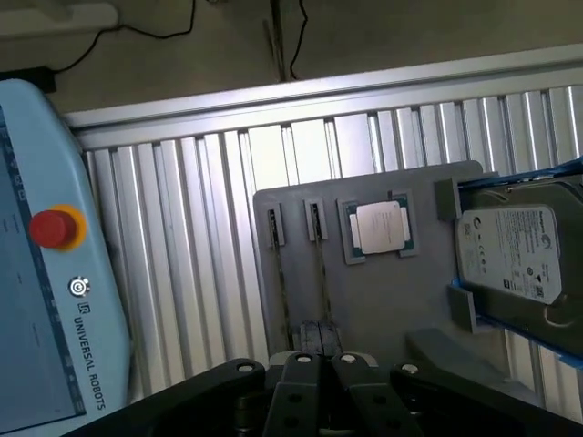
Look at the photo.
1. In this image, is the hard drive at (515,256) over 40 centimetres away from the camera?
No
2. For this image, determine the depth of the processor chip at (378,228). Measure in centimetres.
About 30.4 centimetres from the camera.
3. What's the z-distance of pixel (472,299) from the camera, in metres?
It's roughly 0.282 metres from the lens.
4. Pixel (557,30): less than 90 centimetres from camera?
No
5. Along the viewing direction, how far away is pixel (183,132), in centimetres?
It's roughly 32.5 centimetres from the lens.
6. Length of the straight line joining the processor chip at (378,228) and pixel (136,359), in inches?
About 9.7 inches.
